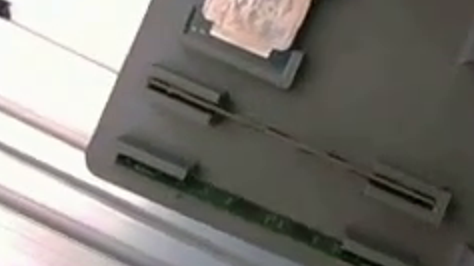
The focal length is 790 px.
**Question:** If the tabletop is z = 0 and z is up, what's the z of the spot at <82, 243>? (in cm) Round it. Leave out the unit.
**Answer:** 0

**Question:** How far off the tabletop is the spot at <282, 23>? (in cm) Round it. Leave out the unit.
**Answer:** 2

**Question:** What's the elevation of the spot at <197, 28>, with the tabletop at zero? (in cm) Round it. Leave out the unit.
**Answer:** 2

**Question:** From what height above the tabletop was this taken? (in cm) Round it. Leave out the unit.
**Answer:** 37

